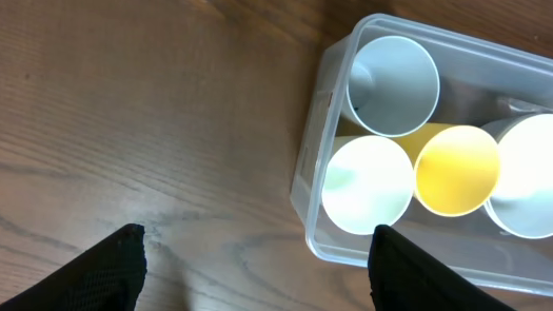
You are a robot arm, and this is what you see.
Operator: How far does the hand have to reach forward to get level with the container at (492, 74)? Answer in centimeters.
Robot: roughly 23.3 cm
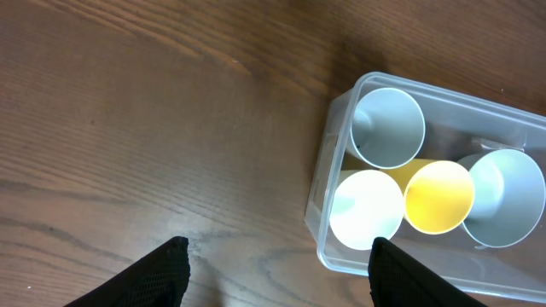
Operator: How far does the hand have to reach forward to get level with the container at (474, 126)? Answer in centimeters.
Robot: roughly 25.5 cm
